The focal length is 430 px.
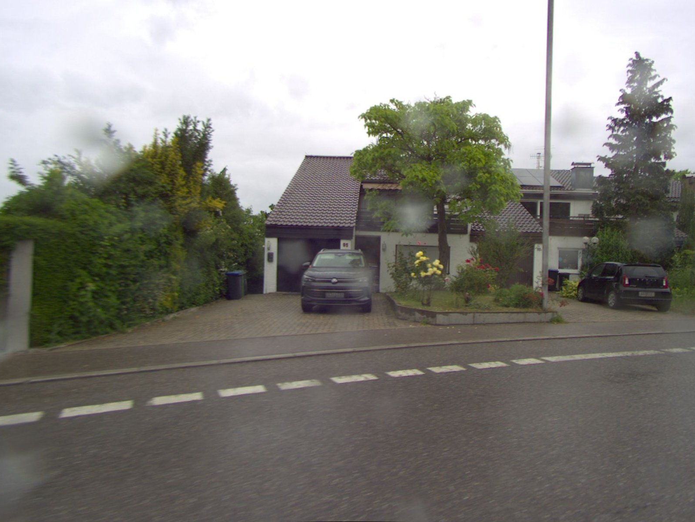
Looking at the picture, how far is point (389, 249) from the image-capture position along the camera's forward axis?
63.8 feet

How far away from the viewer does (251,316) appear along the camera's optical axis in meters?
9.28

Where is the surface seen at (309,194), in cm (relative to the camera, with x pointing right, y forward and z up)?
(-172, 1931, 286)

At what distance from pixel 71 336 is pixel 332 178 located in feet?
52.3

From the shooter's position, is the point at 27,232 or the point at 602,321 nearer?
the point at 27,232

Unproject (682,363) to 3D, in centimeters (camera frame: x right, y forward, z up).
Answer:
(497, 625, -145)

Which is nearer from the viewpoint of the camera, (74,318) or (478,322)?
(74,318)

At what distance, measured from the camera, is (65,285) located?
23.0 ft

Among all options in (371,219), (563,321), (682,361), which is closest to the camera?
(682,361)

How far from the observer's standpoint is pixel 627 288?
13037mm

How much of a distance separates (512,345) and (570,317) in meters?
4.29

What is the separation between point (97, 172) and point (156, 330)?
15.4 feet

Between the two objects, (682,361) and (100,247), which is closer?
(682,361)

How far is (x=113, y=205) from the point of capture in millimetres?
8566

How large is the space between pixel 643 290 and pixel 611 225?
749cm

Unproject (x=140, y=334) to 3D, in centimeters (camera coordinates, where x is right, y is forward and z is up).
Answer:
(-343, 714, -118)

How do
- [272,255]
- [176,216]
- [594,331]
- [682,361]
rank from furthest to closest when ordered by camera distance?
[272,255]
[176,216]
[594,331]
[682,361]

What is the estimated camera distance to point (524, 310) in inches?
396

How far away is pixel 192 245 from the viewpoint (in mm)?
12677

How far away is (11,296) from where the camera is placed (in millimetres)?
6253

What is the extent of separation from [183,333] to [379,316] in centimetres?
417

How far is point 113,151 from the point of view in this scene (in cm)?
1009

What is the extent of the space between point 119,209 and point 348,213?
32.9 ft
